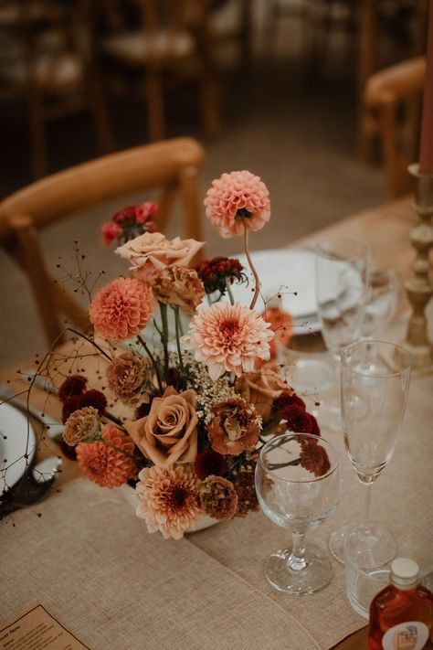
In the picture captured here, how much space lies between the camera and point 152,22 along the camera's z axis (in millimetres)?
3539

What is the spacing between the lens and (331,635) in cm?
72

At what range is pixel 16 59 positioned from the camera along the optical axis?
12.1 ft

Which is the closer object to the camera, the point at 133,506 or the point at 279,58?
the point at 133,506

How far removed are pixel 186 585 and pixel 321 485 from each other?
0.62ft

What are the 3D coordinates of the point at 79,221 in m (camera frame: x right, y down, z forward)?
(-0.65, -0.49, 3.46)

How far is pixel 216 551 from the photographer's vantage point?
2.70 ft

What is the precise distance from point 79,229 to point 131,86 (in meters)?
1.26

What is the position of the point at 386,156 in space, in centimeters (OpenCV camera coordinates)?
(42, -42, 180)

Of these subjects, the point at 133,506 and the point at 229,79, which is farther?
the point at 229,79

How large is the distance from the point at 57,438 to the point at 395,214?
91 centimetres

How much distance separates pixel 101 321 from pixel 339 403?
467 millimetres

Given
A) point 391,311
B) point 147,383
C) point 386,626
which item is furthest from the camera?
point 391,311

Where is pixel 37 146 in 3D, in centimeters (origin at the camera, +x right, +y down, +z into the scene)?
(-91, -91, 370)

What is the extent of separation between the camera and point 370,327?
43.6 inches

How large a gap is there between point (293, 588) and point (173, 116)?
423cm

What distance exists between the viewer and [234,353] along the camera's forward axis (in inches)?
25.9

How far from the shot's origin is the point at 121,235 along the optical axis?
2.97 feet

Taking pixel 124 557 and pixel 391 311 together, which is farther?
pixel 391 311

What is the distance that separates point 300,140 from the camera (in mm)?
4172

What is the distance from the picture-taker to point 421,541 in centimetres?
81

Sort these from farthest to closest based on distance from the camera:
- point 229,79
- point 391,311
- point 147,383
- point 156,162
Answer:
point 229,79 > point 156,162 > point 391,311 > point 147,383

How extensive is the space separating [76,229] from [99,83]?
3.73 feet
